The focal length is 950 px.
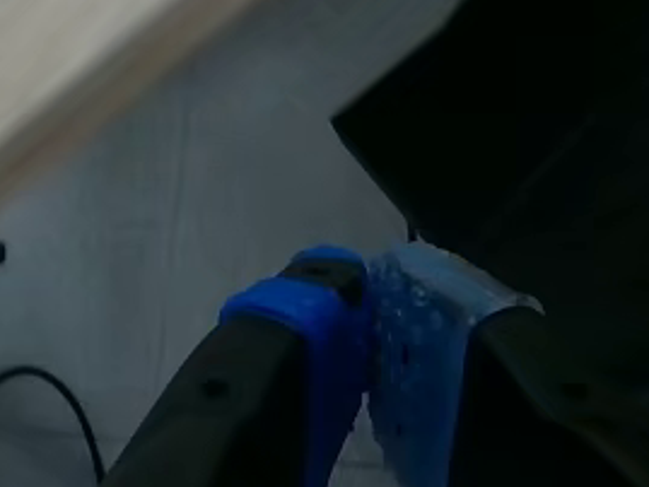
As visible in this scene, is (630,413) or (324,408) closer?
(630,413)

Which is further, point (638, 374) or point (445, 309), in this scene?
point (638, 374)

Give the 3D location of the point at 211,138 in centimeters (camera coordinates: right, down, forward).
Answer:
(-11.1, -10.2, 91.8)

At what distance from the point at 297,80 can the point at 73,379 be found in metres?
0.359

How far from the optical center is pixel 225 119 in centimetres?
91.9

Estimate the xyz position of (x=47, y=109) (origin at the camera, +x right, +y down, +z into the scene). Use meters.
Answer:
(-0.044, -0.021, 0.147)

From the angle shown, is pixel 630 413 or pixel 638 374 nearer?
pixel 630 413

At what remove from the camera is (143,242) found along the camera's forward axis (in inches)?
35.93

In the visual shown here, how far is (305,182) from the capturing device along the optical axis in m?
0.890

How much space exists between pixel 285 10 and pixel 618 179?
631 mm

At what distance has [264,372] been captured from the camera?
9.2 centimetres

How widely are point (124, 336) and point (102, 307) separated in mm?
37

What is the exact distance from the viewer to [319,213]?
882 mm

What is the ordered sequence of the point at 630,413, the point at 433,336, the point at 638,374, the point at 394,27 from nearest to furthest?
the point at 630,413, the point at 433,336, the point at 638,374, the point at 394,27

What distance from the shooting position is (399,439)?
0.382 feet

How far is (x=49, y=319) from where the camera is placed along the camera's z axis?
918 millimetres

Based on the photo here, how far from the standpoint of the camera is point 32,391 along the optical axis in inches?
35.75

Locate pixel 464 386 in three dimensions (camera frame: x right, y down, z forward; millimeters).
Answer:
(14, 15, 99)

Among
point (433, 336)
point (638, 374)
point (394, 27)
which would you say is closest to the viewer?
point (433, 336)

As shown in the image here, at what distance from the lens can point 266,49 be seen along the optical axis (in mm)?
925

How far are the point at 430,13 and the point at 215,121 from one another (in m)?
0.229

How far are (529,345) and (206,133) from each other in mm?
846

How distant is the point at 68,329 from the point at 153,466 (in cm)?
87.0
